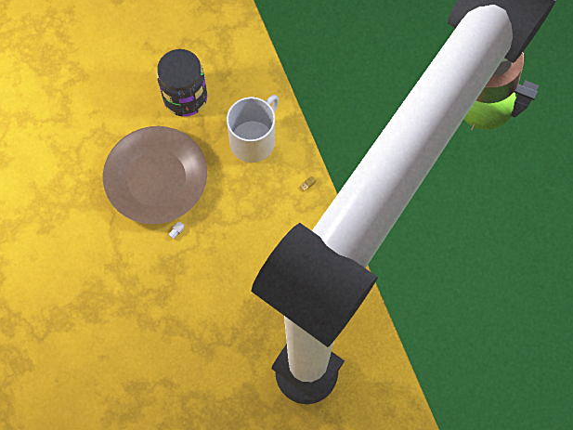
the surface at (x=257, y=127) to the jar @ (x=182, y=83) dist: 18 cm
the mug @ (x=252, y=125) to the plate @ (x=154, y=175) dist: 21 cm
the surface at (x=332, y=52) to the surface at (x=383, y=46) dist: 16 cm
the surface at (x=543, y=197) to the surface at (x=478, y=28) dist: 168 cm
